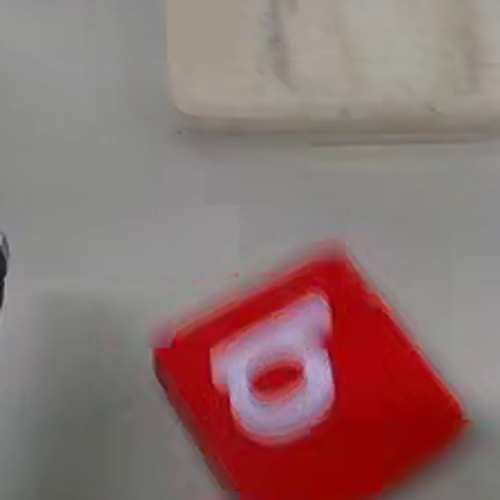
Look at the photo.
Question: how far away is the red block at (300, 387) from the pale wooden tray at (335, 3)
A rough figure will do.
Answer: 3 inches

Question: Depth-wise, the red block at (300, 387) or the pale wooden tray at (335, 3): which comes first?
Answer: the red block

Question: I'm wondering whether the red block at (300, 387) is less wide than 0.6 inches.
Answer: no

